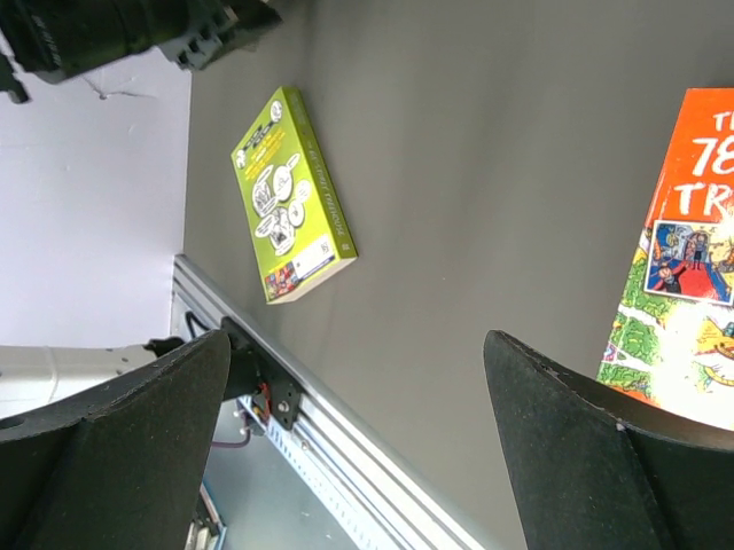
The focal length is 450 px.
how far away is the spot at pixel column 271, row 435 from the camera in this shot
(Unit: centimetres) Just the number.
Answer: 61
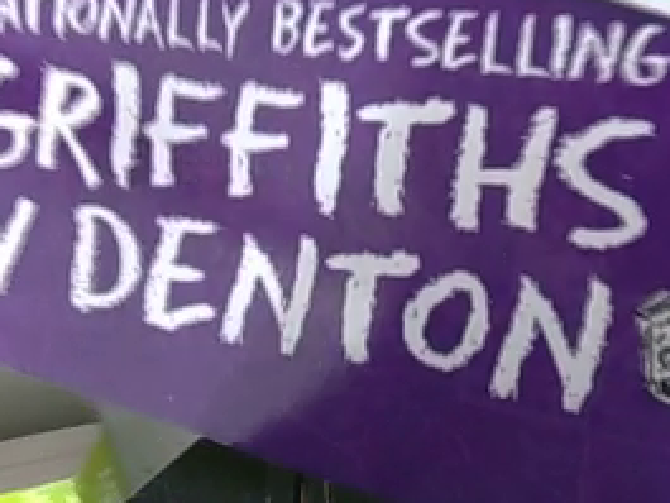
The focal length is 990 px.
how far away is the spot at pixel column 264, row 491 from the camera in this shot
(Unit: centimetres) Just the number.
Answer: 9
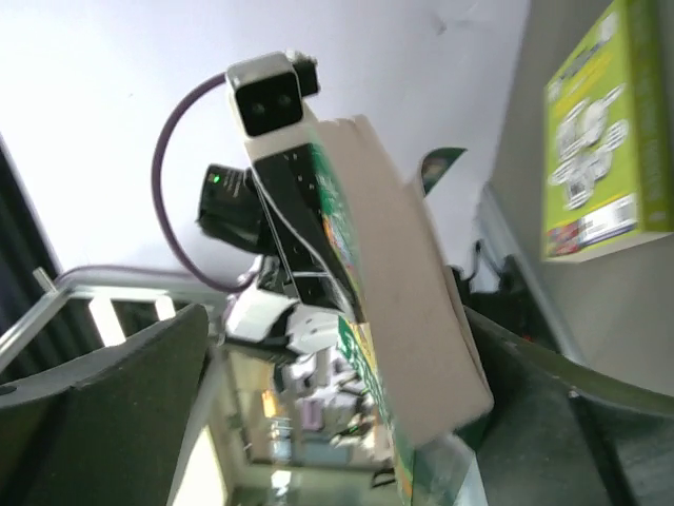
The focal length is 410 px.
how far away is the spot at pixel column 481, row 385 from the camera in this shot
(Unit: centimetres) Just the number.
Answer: 9
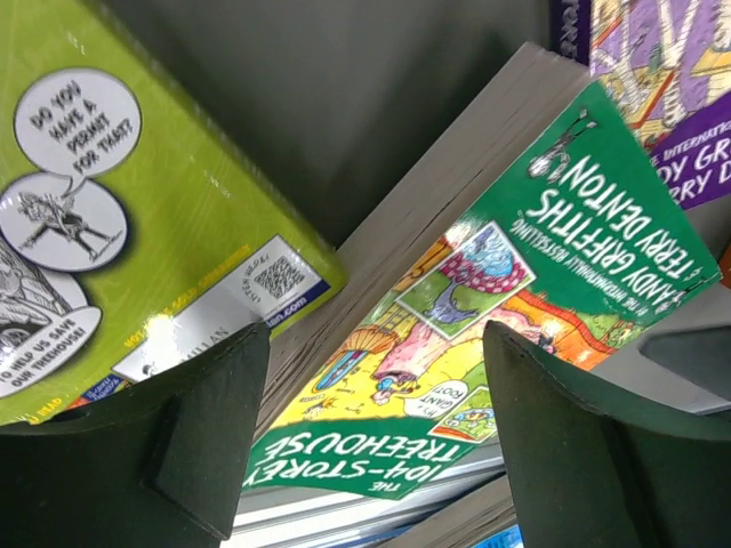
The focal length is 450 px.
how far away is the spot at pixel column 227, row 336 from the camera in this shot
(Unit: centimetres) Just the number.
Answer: 14
